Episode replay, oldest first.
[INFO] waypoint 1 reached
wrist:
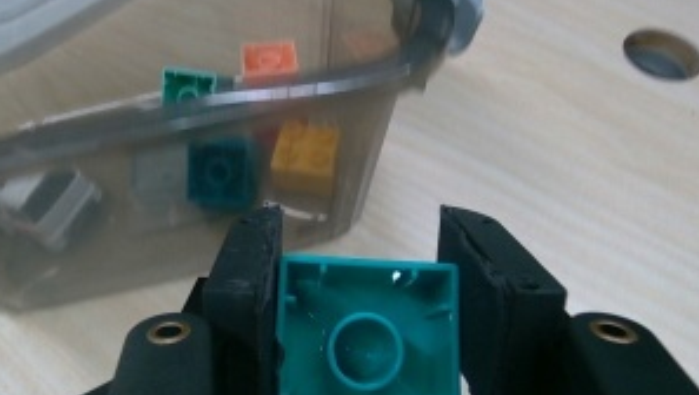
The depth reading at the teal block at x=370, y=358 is 0.09 m.
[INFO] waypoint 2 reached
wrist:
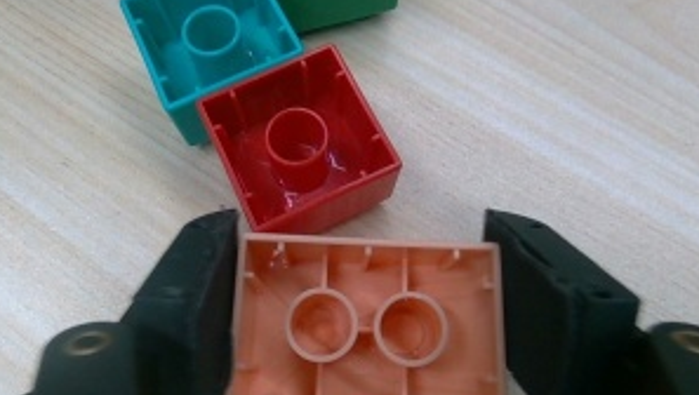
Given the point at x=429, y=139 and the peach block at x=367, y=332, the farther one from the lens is the point at x=429, y=139.
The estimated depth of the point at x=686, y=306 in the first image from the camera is 0.25 m.
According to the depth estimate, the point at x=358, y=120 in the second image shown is 0.11 m from the camera.
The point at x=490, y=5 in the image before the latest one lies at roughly 0.37 m from the camera.
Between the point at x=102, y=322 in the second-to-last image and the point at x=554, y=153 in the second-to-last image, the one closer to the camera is the point at x=102, y=322 in the second-to-last image.
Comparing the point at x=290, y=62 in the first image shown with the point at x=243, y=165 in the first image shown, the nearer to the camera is the point at x=243, y=165 in the first image shown.
